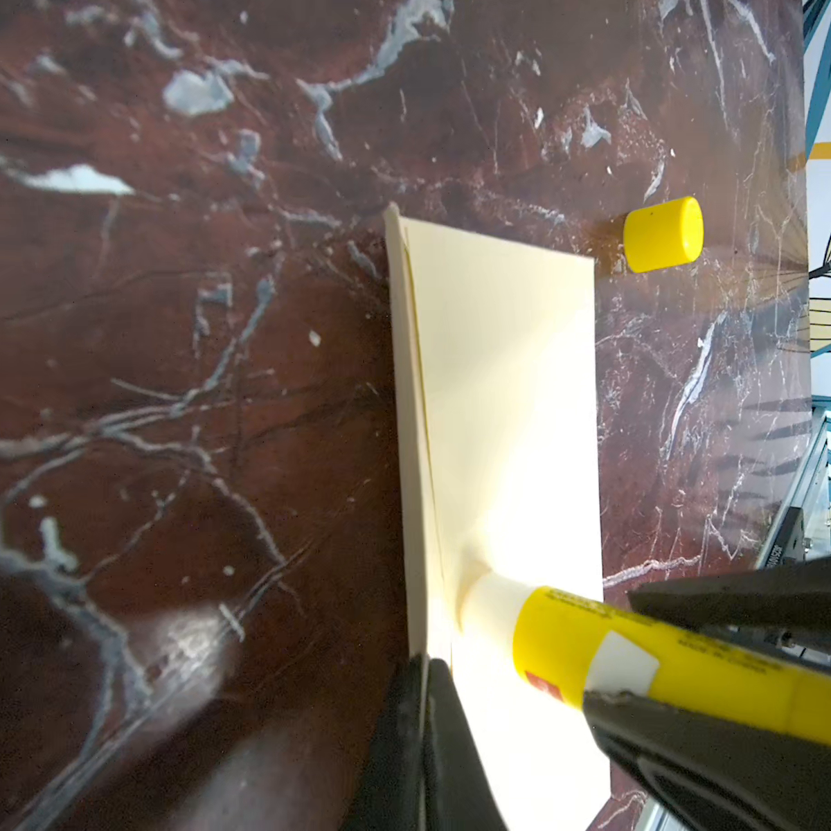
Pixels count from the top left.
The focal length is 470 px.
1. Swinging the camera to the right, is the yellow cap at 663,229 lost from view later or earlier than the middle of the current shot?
later
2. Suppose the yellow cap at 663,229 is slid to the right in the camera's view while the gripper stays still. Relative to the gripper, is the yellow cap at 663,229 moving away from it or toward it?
away from it
